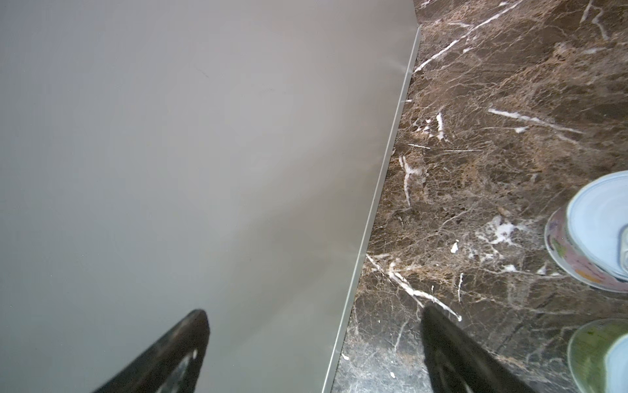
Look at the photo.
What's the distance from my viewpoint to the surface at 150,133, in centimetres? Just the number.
9.5
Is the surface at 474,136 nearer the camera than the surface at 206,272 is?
no
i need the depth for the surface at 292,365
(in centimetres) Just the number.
20.3
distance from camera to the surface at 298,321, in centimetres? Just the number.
20.2
